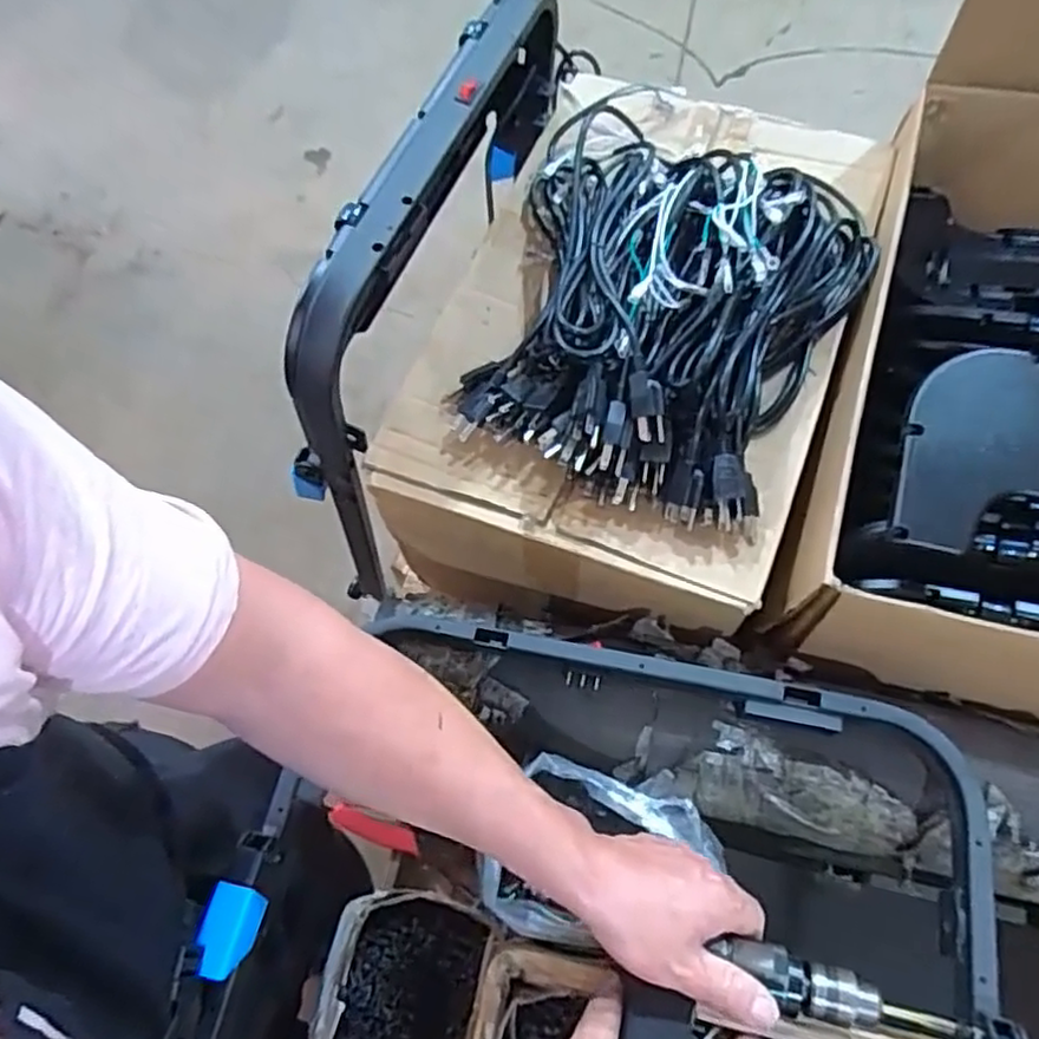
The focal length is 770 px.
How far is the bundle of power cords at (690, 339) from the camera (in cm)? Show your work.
Edges: (750, 153), (596, 497)
Actual size ≈ 32.6 cm
Apparent size = √((750 − 596)² + (497 − 153)²) = 377 px
Distance from the camera = focal length × actual size ÷ apparent size = 770 × 32.6 ÷ 377 = 66.6 cm
